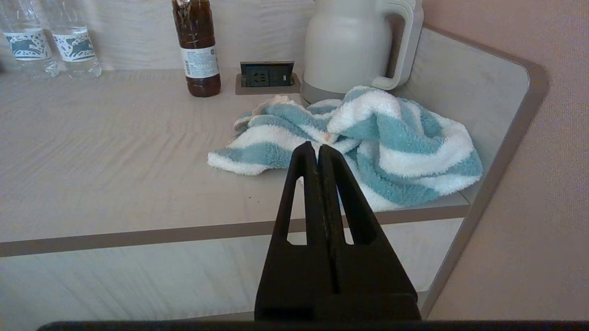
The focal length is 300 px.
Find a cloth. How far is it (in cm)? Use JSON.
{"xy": [363, 137], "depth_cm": 32.2}
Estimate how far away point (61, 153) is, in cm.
40.3
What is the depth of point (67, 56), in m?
0.598
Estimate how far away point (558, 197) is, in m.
0.260
